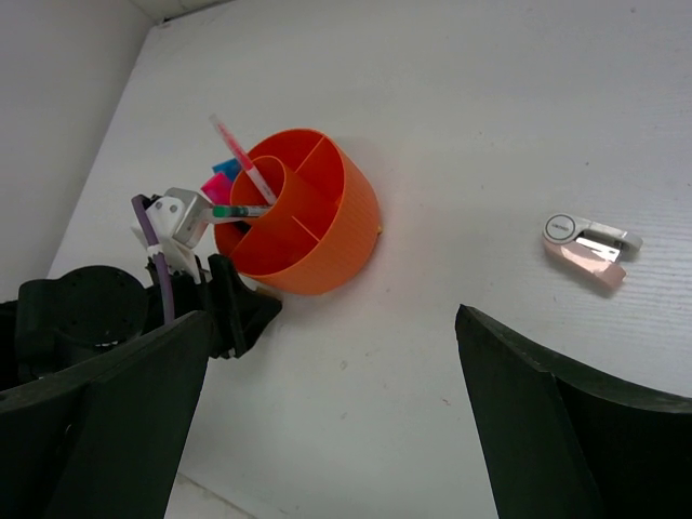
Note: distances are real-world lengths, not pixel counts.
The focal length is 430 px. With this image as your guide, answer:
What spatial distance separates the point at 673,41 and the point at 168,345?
448 mm

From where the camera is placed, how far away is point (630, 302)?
310 millimetres

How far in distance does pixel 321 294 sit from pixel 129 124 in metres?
0.564

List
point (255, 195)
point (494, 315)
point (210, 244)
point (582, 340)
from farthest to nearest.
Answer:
point (210, 244), point (255, 195), point (494, 315), point (582, 340)

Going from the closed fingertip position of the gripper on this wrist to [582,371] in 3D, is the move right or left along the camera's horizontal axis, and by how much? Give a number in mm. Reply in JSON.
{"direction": "right", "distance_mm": 54}

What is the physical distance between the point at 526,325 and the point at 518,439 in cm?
26.5

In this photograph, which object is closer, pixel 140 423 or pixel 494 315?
pixel 140 423

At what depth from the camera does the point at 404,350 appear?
38.3 centimetres

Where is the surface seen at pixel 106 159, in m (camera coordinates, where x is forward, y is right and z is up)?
(0.768, -0.438, 0.187)

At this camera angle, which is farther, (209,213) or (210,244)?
(210,244)

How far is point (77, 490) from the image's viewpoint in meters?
0.077

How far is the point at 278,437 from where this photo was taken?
0.419m

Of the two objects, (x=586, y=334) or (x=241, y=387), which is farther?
(x=241, y=387)

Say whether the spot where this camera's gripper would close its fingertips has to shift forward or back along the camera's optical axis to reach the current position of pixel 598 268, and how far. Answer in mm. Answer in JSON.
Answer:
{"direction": "forward", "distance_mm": 156}

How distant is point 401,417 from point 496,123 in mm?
287

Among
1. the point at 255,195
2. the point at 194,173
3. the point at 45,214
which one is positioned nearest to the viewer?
the point at 255,195

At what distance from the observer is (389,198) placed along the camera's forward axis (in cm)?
44.1

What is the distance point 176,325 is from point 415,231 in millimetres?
317

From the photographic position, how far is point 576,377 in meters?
0.083

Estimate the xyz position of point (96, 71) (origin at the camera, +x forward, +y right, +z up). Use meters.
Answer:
(0.809, -0.481, 0.365)

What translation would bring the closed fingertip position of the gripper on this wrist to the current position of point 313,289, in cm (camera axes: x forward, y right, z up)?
(25.3, -2.8, -0.6)

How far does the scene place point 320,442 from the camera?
15.54 inches

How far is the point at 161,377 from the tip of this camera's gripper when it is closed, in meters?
0.059

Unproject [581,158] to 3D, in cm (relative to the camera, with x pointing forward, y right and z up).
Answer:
(35.9, 19.8, 8.8)

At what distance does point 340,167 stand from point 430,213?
0.098 m

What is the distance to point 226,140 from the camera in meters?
0.355

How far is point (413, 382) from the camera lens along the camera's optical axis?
370mm
